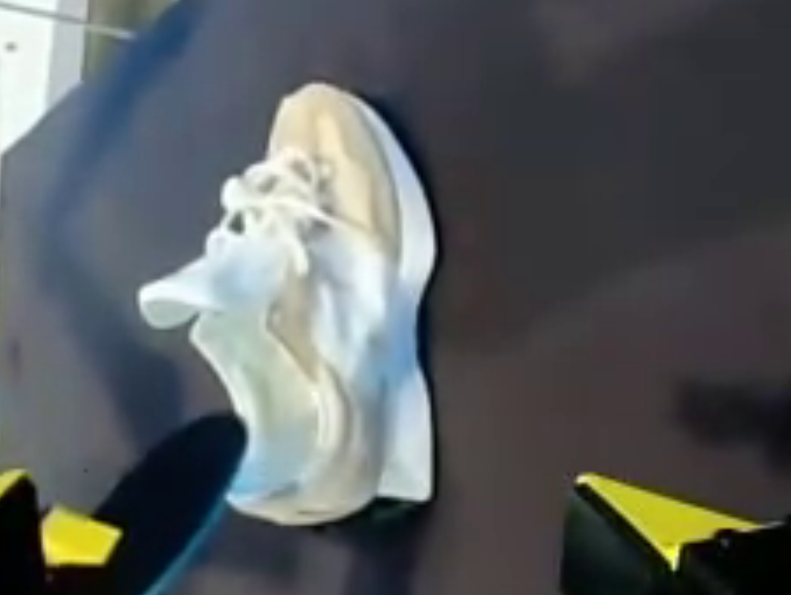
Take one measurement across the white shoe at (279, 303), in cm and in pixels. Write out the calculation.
True span ≈ 16.5 cm
Edge pixels: (141, 302), (418, 306)
Span in pixels = √((418 - 141)² + (306 - 302)²) = 277 px
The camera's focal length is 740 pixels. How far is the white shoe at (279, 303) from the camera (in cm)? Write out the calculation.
Depth = focal length · true span / span in pixels = 740 · 16.5 / 277 = 44.1 cm
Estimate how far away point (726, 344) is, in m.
0.310
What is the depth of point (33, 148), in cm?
111.4
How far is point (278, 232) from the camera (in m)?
0.427
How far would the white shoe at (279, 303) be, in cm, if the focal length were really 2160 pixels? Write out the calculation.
Depth = focal length · true span / span in pixels = 2160 · 16.5 / 277 = 128.7 cm
